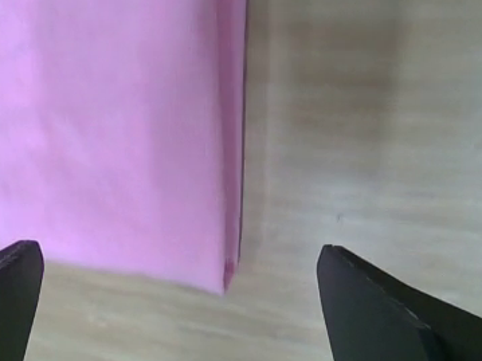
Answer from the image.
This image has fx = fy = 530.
Should the end effector go left or right so it's aligned with the pink cloth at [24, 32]? left
how far ahead of the gripper tips is the pink cloth along its axis
Measure in millimeters. Just the number. 125
